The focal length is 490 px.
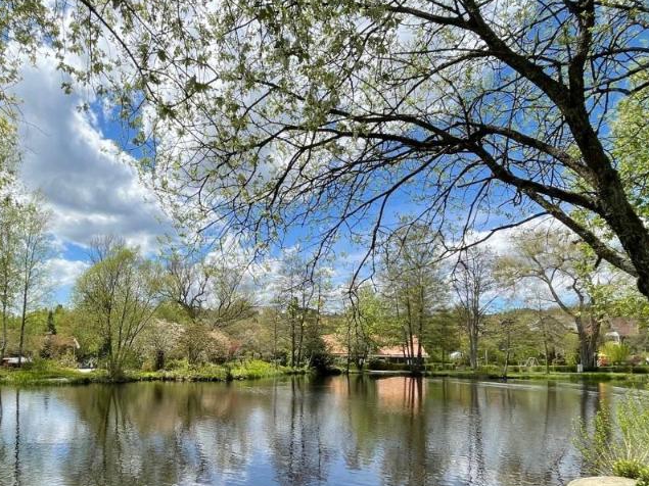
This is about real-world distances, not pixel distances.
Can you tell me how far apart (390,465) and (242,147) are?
1172 centimetres

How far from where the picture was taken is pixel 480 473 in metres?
13.2

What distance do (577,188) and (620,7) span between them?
516 centimetres

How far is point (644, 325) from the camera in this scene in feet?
43.2

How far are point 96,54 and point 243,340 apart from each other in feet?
175

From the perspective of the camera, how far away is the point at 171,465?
12.2 meters

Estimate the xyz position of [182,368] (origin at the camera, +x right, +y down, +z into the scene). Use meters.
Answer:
(-13.89, 12.21, 44.07)

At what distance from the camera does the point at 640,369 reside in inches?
2014

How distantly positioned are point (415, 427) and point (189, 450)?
9875 mm

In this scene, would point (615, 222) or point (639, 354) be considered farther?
point (639, 354)

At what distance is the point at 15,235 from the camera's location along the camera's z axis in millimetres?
30542

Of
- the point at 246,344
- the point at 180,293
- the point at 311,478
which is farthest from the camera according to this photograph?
the point at 246,344

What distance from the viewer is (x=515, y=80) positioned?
5.84m

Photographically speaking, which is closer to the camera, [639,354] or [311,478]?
[311,478]

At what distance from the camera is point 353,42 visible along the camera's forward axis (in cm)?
443

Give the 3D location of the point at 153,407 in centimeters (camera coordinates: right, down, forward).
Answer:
(-891, 860, 2310)

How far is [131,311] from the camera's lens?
3753 centimetres

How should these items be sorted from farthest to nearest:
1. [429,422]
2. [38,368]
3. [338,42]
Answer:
[38,368]
[429,422]
[338,42]

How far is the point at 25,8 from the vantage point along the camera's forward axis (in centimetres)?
447

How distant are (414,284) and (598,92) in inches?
104

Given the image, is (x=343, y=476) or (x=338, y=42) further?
(x=343, y=476)

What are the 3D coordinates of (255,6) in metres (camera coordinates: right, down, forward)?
(-0.60, -1.77, 4.07)

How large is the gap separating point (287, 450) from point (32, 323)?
41.1 metres
